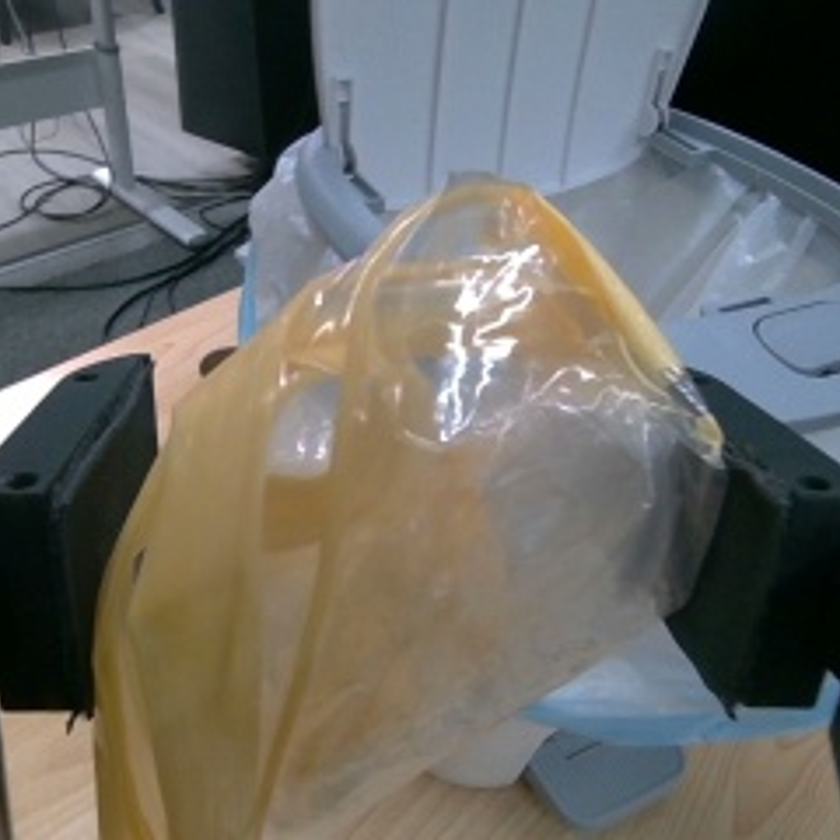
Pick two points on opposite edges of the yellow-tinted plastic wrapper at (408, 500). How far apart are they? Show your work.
Real size ≈ 7.7 cm
Endpoints: (100, 712), (657, 330)
Size in pixels = sqrt((657 - 100)^2 + (712 - 330)^2) = 675 px
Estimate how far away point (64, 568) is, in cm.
7.7
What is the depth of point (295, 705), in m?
0.08
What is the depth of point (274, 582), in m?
0.08
